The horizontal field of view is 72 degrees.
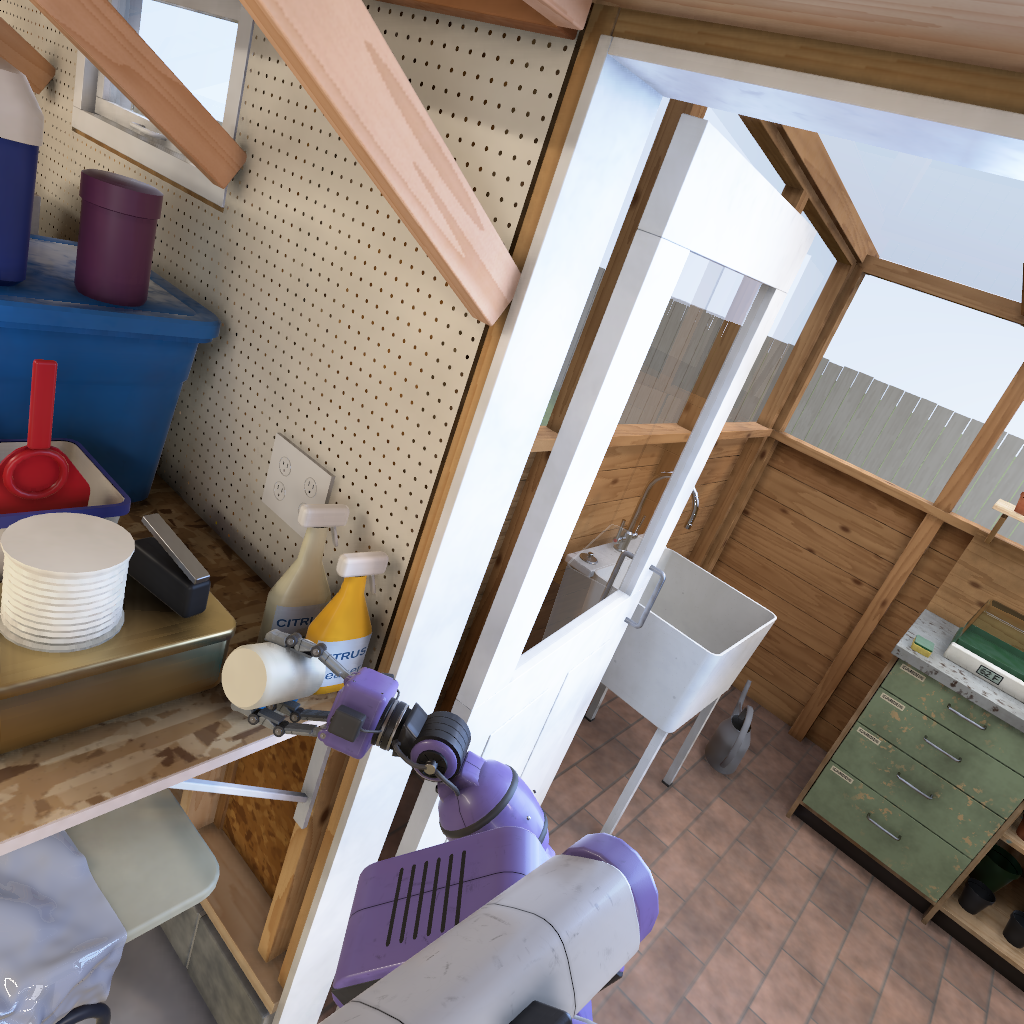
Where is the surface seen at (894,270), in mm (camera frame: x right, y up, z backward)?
(1625, 1026, -2998)

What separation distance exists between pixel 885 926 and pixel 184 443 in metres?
2.838

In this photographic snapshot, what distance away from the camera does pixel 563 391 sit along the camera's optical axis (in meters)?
2.010

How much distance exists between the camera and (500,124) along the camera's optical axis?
2.949ft

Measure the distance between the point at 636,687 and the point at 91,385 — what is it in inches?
68.97

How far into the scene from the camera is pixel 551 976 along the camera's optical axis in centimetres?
42.0

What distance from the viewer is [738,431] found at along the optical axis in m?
3.040

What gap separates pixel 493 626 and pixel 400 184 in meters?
0.758

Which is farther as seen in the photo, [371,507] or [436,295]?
[371,507]

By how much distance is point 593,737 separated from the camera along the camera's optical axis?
9.722 ft

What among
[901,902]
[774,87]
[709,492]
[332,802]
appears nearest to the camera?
[774,87]

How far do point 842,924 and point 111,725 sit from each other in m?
2.590

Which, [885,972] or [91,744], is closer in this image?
[91,744]

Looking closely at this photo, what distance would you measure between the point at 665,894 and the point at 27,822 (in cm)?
210.1

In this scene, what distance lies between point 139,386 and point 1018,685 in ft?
9.327

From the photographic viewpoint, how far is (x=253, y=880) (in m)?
1.679

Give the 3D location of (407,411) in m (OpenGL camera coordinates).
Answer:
(-0.157, 0.151, -1.060)

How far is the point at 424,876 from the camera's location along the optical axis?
2.039 feet

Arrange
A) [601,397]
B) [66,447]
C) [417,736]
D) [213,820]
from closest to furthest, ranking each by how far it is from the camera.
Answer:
[417,736] < [601,397] < [66,447] < [213,820]

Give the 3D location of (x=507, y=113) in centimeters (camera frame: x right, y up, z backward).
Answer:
(-0.6, 50.3, -89.0)

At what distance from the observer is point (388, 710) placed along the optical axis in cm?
89.9

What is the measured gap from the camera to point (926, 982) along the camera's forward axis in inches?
94.29

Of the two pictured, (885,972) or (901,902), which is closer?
(885,972)
